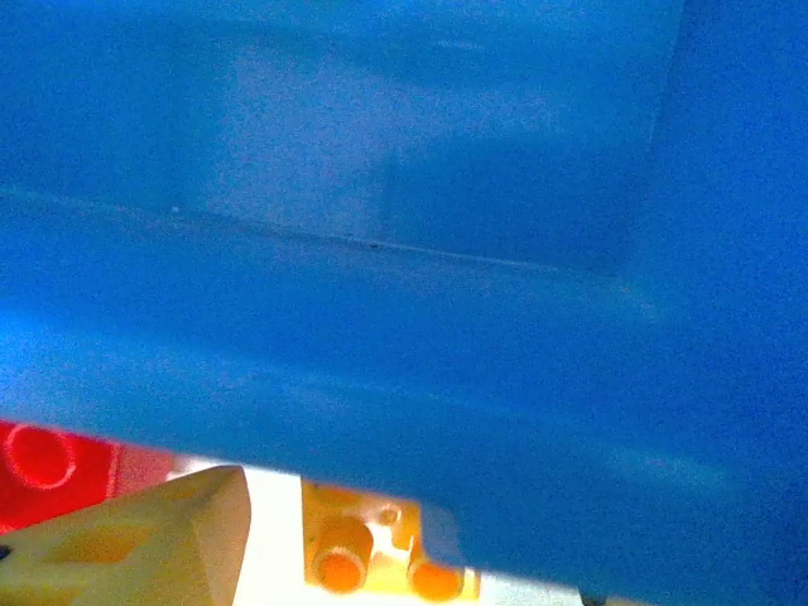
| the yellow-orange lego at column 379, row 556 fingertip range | 0.5 in |
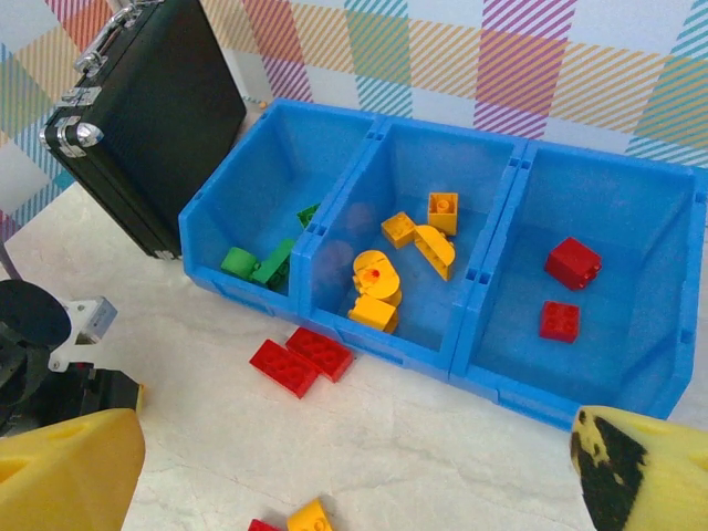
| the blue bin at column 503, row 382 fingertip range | 11.7 in |
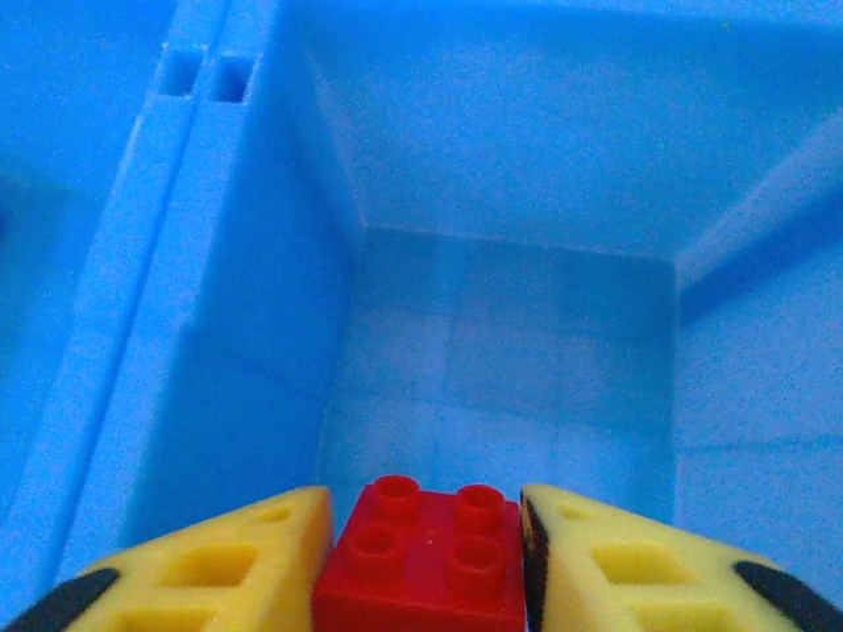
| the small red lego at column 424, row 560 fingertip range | 0.6 in |
